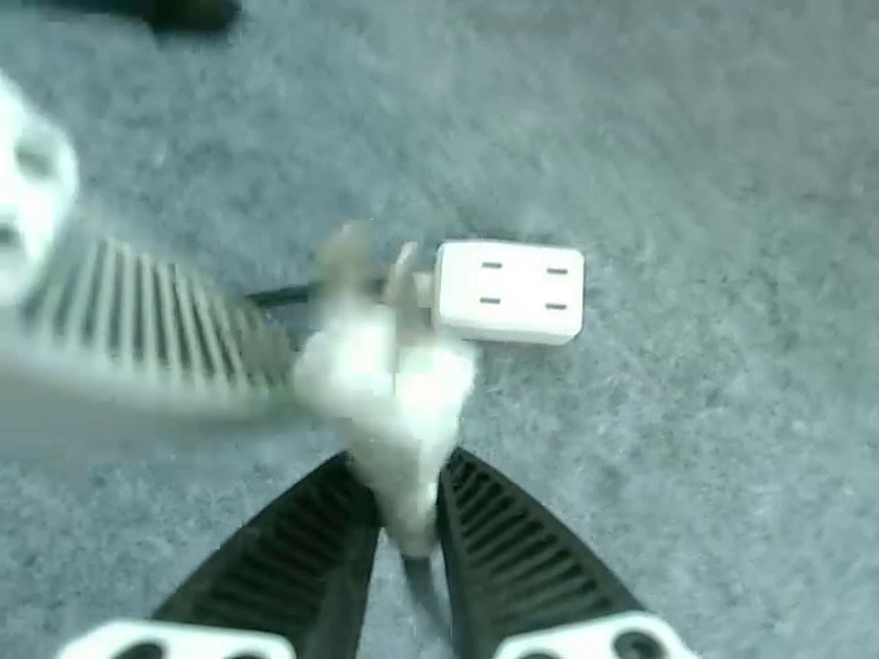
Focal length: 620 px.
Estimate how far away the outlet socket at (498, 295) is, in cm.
20.0
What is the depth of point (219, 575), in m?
0.084
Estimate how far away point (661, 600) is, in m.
0.199
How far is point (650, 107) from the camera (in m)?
0.242
